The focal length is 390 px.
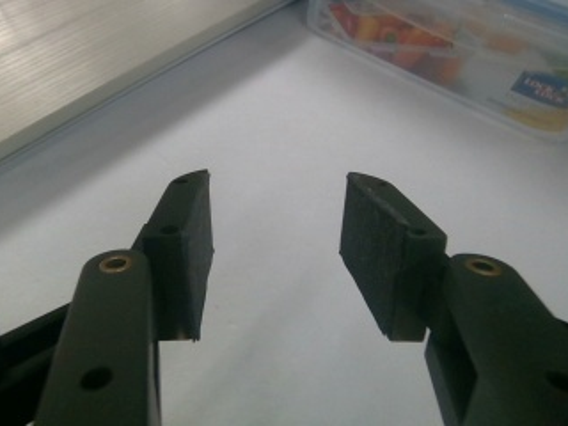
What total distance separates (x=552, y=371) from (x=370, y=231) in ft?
0.16

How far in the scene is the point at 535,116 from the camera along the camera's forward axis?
23.3cm

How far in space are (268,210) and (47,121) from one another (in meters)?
0.13

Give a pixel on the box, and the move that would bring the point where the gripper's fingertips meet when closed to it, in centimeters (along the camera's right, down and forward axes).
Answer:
(489, 61), offset (11.3, -8.6, 11.1)

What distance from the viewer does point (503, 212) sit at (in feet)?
0.69

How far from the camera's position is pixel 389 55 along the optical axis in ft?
0.84

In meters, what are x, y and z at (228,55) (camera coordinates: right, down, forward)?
(-0.038, -0.107, 0.259)

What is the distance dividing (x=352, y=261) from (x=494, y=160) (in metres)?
0.16

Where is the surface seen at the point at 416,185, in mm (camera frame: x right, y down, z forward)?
(70, -15, 213)

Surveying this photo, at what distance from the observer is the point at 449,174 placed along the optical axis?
21.9 centimetres

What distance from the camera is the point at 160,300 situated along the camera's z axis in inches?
3.10

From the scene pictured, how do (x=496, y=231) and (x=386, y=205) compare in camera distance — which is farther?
(x=496, y=231)

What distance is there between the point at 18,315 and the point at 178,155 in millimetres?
107

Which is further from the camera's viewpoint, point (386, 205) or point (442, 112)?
point (442, 112)

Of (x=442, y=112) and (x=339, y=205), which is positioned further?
(x=442, y=112)

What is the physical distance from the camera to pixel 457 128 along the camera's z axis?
0.791 ft

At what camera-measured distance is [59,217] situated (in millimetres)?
178

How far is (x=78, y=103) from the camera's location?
8.07 inches
